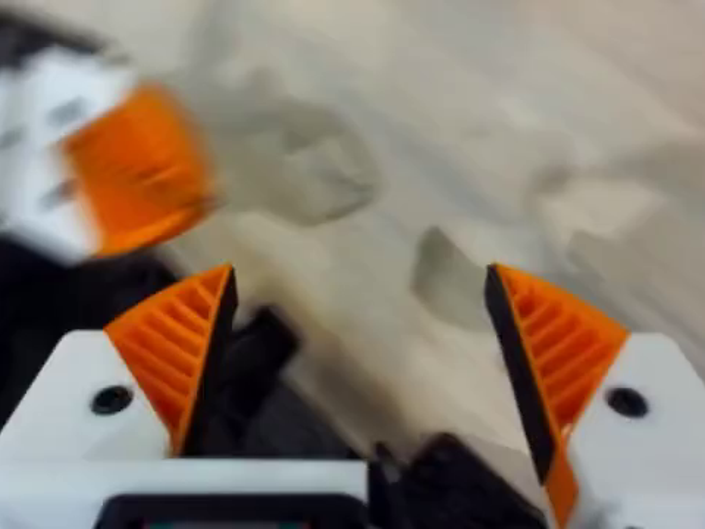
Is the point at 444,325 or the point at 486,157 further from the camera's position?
the point at 444,325

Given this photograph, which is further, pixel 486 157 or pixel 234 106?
pixel 234 106

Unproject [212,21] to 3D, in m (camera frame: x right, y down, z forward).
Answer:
(-0.107, -0.187, 0.409)

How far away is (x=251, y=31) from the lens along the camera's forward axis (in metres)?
0.396

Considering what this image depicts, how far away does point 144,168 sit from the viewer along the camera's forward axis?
9.10 inches

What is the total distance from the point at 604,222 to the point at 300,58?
0.765 feet

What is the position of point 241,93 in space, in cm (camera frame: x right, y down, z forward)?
(-8.5, -13.1, 41.0)

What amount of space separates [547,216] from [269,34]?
9.26 inches

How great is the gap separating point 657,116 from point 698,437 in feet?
0.816

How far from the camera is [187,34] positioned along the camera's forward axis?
0.421 m

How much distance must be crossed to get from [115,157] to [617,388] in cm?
21.3

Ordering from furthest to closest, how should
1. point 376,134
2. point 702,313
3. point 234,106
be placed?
point 234,106 > point 376,134 > point 702,313

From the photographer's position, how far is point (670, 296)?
0.312m

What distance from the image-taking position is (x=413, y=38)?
0.346 meters

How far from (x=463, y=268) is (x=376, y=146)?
10.3 centimetres

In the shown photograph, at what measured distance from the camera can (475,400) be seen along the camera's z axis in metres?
0.378

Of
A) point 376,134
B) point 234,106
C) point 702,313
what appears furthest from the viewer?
point 234,106

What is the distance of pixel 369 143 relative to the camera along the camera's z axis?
14.65 inches

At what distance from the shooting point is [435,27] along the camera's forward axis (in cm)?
33.8

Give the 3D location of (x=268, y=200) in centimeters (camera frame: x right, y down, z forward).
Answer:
(-6.6, -5.0, 41.7)

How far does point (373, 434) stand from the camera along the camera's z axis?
1.375 ft

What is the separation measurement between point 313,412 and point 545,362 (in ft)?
1.099
